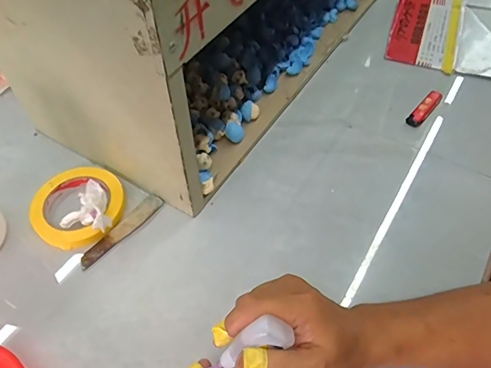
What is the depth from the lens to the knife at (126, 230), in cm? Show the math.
Opposite edges: (81, 267), (159, 197)
Real size across the view ≈ 12.4 cm
Size in pixels = √((159 - 81)² + (267 - 197)²) = 105 px
Focal length ≈ 430 px
Distance = focal length × real size / size in pixels = 430 × 12.4 / 105 = 50.8 cm
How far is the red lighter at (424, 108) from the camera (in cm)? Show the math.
Opposite edges: (438, 92), (410, 126)
Real size across the view ≈ 6.4 cm
Size in pixels = √((438 - 410)² + (126 - 92)²) = 44 px
Distance = focal length × real size / size in pixels = 430 × 6.4 / 44 = 62.5 cm
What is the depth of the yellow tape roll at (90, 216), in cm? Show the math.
Opposite edges: (29, 206), (125, 206)
Real size across the view ≈ 11.7 cm
Size in pixels = 125 - 29 = 96 px
Distance = focal length × real size / size in pixels = 430 × 11.7 / 96 = 52.4 cm
